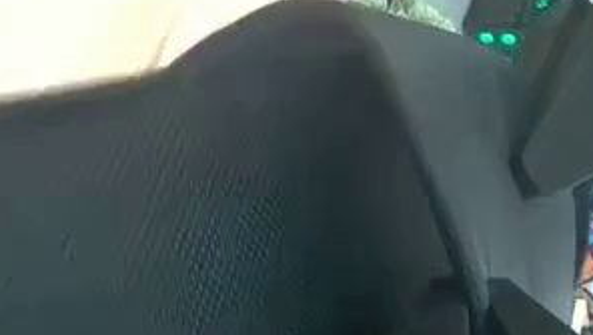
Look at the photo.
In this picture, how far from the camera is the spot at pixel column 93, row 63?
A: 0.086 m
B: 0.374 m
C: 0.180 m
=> B
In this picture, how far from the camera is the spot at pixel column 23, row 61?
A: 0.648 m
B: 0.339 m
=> B
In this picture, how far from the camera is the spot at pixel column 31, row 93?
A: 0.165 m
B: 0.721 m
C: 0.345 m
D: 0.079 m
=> C
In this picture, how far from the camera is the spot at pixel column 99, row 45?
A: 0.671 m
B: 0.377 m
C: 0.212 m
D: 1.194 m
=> B
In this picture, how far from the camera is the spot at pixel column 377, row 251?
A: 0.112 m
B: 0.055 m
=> A
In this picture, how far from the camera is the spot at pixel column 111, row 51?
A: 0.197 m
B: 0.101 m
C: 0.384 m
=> C
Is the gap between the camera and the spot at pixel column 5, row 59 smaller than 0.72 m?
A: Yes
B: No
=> A
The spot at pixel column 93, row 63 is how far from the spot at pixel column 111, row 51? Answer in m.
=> 0.014 m
